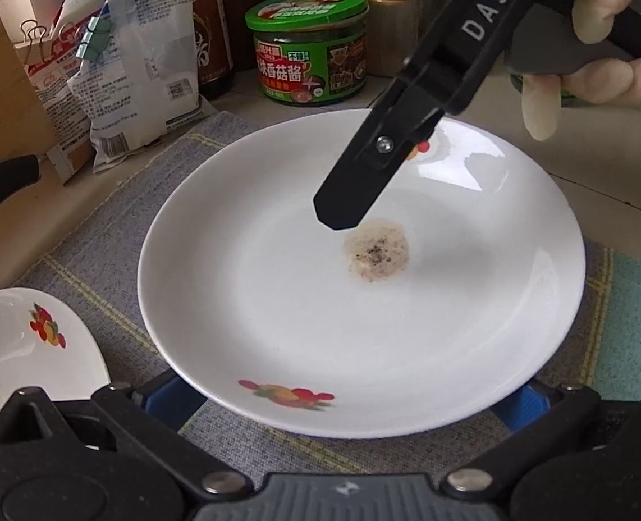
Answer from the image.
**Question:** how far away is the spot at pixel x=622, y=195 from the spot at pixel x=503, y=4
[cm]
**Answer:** About 23.3 centimetres

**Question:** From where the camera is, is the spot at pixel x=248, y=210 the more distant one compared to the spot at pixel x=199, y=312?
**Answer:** Yes

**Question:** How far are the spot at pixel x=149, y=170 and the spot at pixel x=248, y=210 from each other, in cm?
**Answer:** About 13.3 centimetres

